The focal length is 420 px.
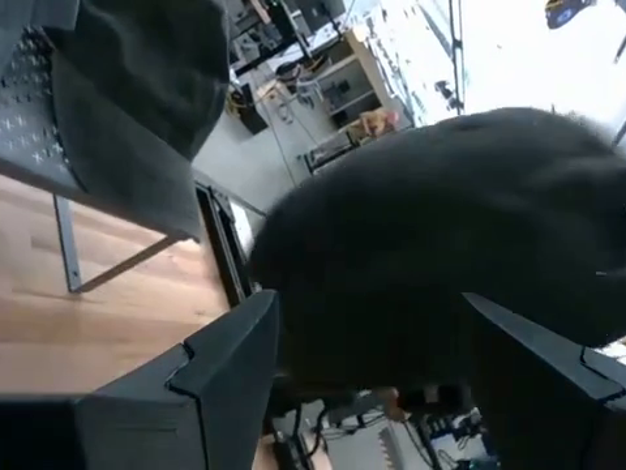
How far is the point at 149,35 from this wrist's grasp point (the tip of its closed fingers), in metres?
0.318

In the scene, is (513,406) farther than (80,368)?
No

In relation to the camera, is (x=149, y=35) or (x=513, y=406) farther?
(x=149, y=35)

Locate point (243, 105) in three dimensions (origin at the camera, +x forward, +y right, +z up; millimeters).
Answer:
(4391, -716, 1338)

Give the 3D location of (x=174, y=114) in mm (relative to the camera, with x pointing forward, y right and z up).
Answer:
(348, -113, 98)

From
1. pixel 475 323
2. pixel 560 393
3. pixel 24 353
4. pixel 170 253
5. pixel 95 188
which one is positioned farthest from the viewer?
pixel 170 253

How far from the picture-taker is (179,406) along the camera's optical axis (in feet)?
0.167

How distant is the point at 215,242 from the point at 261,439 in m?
0.326

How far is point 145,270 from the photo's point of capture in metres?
0.547

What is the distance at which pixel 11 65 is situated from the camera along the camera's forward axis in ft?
0.869

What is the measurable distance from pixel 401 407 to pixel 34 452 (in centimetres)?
34.1

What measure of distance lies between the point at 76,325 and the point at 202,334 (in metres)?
0.402

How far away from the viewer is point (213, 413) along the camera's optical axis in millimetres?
62

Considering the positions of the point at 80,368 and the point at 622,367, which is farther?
the point at 80,368

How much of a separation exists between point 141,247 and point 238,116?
4.081 meters

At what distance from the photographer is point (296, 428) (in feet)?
2.124

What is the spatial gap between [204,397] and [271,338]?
0.123ft

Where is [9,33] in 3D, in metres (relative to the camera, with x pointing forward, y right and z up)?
(0.245, -0.173, 0.115)

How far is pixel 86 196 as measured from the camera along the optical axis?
290mm

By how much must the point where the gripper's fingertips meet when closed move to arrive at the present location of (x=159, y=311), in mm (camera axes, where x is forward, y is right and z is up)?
(430, -207, -76)

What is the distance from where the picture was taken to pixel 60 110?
284 mm

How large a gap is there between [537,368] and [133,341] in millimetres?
479

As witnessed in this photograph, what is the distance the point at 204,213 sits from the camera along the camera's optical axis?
29.91 inches

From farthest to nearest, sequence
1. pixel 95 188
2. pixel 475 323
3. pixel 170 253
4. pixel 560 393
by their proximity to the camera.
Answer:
pixel 170 253, pixel 95 188, pixel 475 323, pixel 560 393

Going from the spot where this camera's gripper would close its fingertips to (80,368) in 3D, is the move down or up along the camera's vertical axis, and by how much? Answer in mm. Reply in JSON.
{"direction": "down", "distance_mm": 103}

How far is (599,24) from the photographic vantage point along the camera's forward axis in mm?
2941

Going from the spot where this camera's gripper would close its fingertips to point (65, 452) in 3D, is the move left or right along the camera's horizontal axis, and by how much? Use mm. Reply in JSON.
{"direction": "left", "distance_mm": 35}
